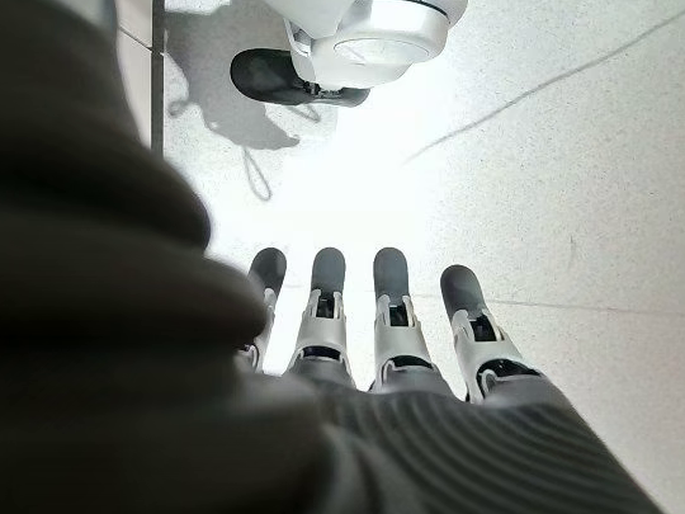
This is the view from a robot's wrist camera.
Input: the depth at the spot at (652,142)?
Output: ~21.3 in
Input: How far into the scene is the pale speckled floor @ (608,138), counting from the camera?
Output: ~20.9 in
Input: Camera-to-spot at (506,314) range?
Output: ~22.4 in
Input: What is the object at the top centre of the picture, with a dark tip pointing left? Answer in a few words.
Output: A robot thumb
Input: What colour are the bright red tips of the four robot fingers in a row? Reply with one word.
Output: Grey
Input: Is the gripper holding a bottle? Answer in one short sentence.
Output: No, there is no bottle in the gripper.
